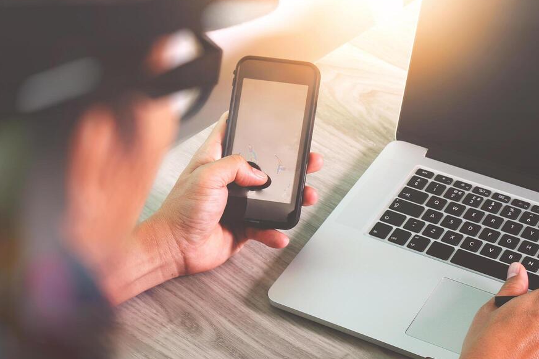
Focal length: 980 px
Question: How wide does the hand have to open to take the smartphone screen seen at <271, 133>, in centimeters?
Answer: Around 5.4 cm

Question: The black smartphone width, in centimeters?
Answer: Around 6.7 cm

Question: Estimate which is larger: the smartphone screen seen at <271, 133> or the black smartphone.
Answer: The black smartphone

